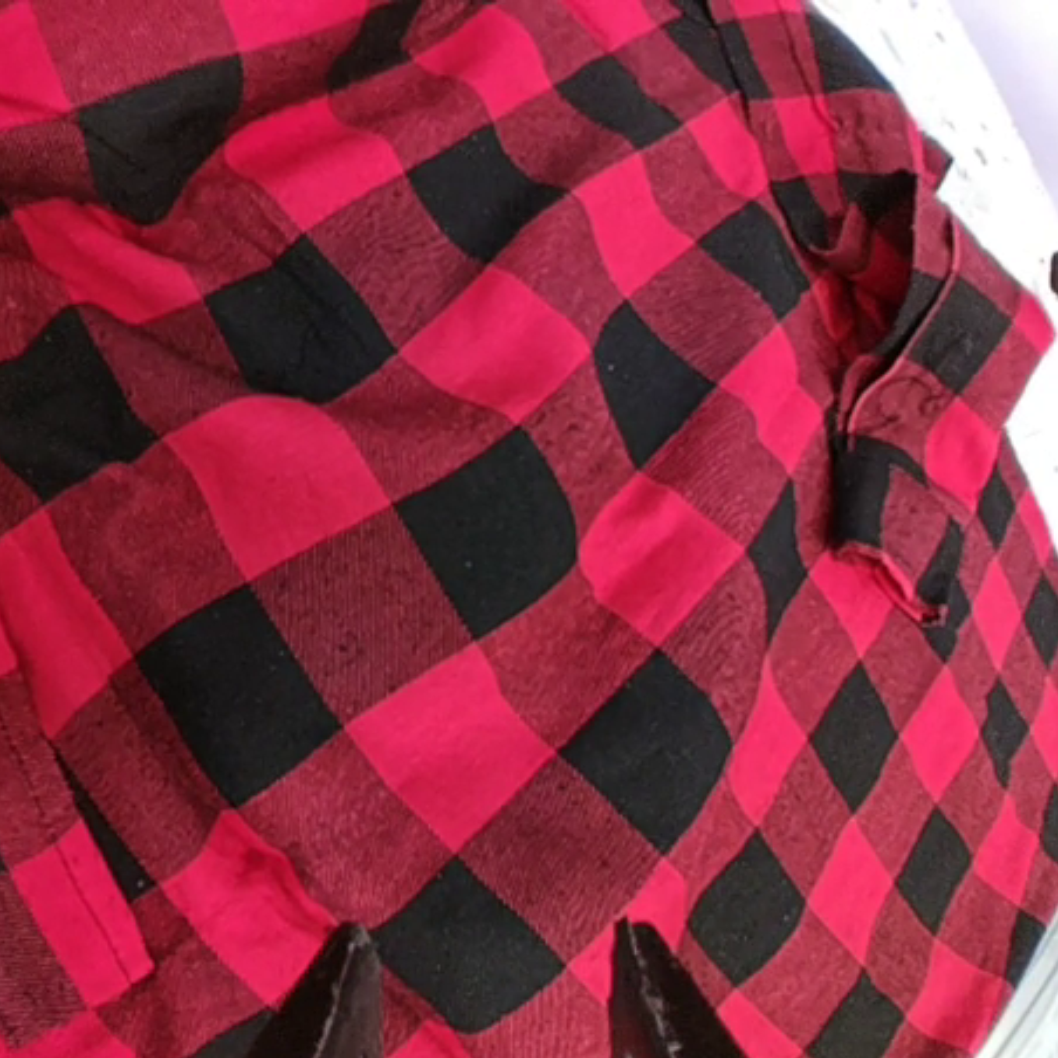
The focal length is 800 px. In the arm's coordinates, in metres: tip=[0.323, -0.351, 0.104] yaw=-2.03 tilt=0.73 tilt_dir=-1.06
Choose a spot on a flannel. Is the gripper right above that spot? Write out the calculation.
Flannel: pixel (399, 469)
Spot straight below the gripper: (327, 832)
Error right in the image ≈ 0.013 m
Error up in the image ≈ 0.081 m
Image right, in the arm's axes = (cos(yaw), sin(yaw)) = (cos(-2.03), sin(-2.03)) = (-0.443, -0.896)
Image up, in the arm's axes = (-sin(yaw), cos(yaw)) = (0.896, -0.443)
Move = error right × image right + error up × image up = 0.013 × (-0.443, -0.896) + 0.081 × (0.896, -0.443) = (0.067, -0.048) m
Goal = tip + move = (0.323, -0.351) + (0.067, -0.048) = (0.390, -0.399) m
Distance to move = √(0.067² + (-0.048)²) = 0.082 m
Lined up (within 0.02 m)? 0.082 ≥ 0.02, so no
